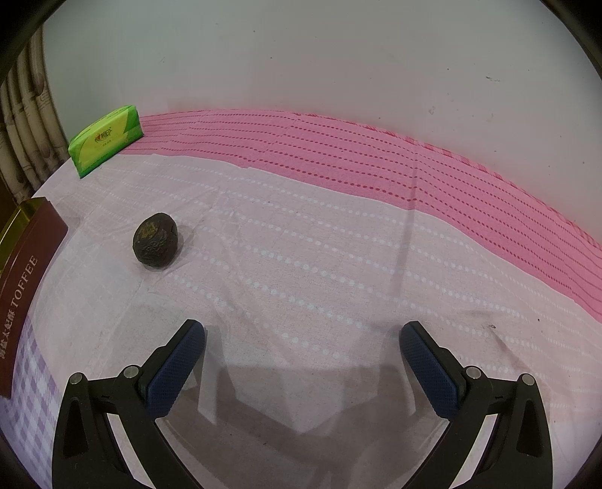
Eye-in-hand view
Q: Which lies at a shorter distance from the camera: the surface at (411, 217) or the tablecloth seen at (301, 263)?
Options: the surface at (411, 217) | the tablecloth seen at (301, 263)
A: the tablecloth seen at (301, 263)
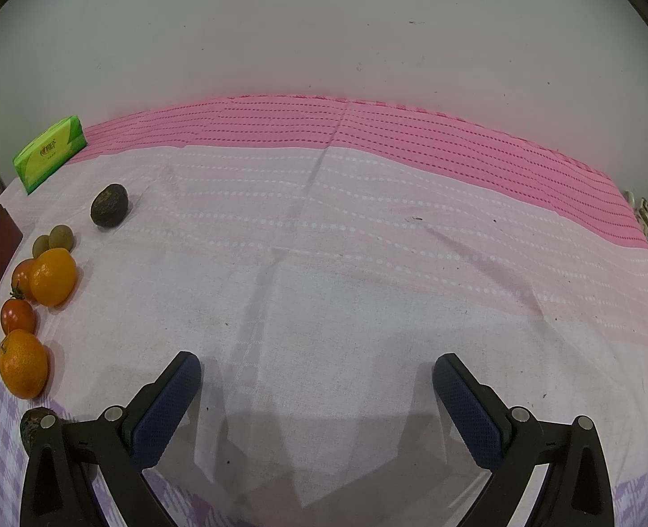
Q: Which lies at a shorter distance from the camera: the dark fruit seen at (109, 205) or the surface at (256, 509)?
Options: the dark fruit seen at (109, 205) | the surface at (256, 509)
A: the surface at (256, 509)
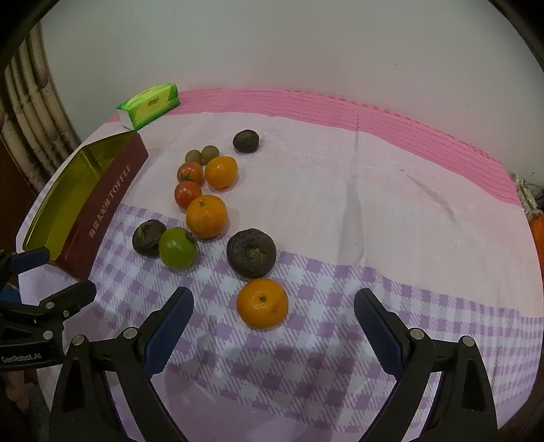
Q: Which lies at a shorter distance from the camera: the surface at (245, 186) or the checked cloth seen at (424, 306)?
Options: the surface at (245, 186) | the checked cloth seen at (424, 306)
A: the checked cloth seen at (424, 306)
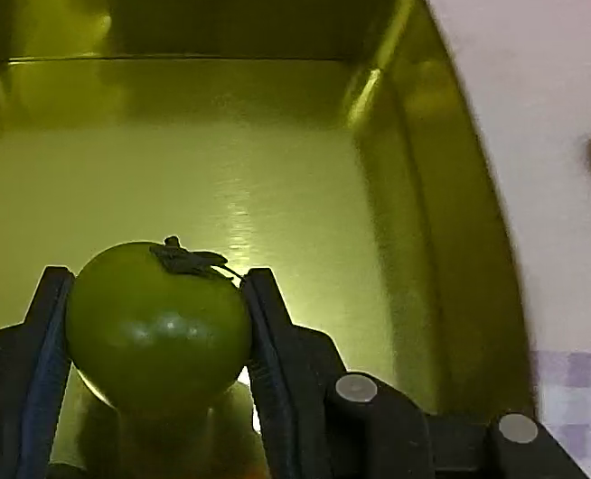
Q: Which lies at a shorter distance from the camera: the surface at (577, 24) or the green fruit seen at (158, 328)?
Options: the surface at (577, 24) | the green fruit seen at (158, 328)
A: the green fruit seen at (158, 328)
